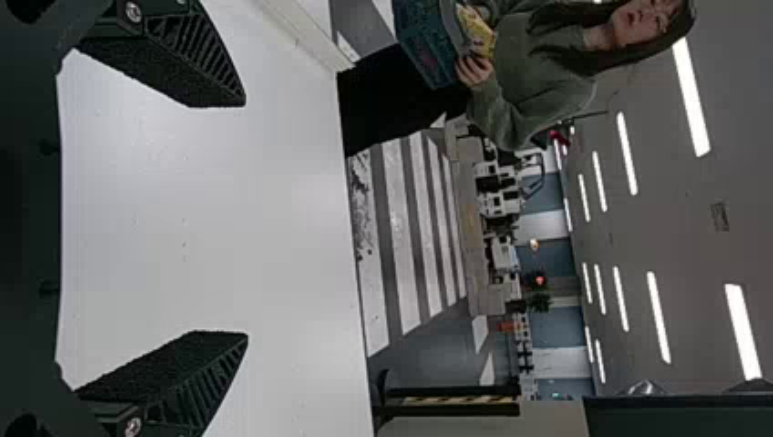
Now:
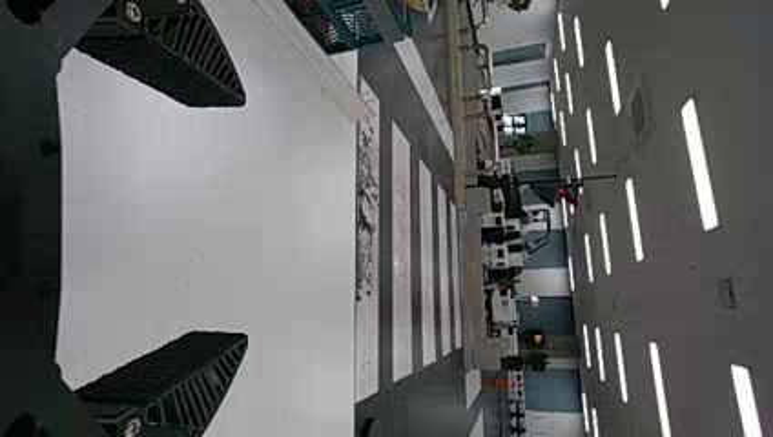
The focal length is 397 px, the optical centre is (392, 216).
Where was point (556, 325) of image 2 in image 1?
[557, 265]
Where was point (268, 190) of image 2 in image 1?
[252, 148]
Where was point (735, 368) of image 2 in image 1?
[729, 287]
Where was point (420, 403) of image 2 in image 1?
[430, 351]
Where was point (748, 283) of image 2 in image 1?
[740, 204]
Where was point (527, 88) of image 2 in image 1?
hidden
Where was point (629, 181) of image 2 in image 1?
[620, 115]
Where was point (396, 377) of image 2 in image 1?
[405, 330]
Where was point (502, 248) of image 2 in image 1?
[498, 196]
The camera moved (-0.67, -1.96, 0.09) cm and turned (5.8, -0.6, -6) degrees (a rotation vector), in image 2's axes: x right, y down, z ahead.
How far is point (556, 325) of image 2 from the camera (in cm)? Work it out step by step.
In image 1: (557, 265)
Lens distortion: small
Corrected for the turn = (557, 265) rotated by (-5.8, 0.6, 6) degrees = (557, 324)
Disparity in x = 557 - 556 = 1 px, too small to triangulate
Depth by eye: about 1205.2 cm
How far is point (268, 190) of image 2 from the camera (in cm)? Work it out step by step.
In image 1: (252, 148)
Lens distortion: small
Corrected for the turn = (252, 148) rotated by (-5.8, 0.6, 6) degrees = (264, 175)
Disparity in y = 175 - 190 = -15 px
Pixels from centre = 175 - 216 = -41 px
Depth = (focal length * move down - pixels from centre * move ahead) / disparity = (397 * (-1.96) - (-41) * 0.09) / (-15) = (-778.12 - (-3.69)) / (-15) = -774.43 / (-15) = 51.6 cm
